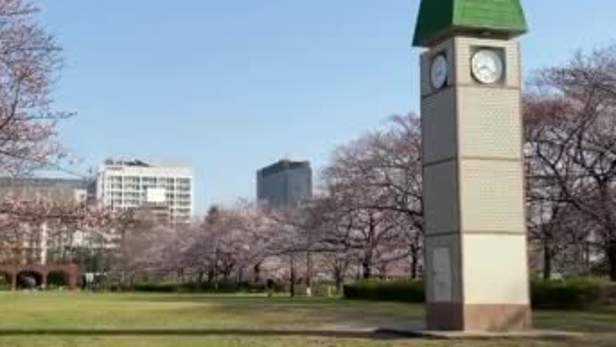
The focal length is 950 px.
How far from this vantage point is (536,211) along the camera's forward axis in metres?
35.3

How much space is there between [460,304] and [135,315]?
1161 cm

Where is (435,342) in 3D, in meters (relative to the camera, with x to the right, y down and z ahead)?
(2.13, 2.83, 16.02)

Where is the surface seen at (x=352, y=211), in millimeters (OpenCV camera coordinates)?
(2212, 1872, 47229)

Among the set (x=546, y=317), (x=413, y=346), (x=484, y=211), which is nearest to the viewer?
(x=413, y=346)

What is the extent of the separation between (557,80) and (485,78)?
1324 cm

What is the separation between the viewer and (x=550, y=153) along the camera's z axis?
33.2 m

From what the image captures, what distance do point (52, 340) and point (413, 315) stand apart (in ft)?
41.2

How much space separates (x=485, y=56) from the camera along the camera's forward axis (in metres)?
18.8

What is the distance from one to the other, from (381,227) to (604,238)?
19.1 metres

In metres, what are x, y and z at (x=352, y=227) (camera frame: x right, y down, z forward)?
(2.40, 2.90, 51.28)

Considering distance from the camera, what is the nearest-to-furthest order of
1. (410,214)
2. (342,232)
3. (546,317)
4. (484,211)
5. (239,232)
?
(484,211) → (546,317) → (410,214) → (342,232) → (239,232)

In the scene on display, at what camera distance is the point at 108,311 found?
29532 mm

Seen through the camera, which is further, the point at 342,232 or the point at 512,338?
the point at 342,232

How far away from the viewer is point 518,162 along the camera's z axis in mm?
18661

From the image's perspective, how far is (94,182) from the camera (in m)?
16.6

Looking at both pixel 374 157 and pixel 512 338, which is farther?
pixel 374 157

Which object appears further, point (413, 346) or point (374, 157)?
point (374, 157)

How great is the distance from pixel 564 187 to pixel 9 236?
20581mm

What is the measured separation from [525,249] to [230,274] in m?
60.8

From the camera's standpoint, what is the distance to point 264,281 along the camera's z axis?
72.6 meters

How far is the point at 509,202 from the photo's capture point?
18.5 metres

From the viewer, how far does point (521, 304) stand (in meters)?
18.4
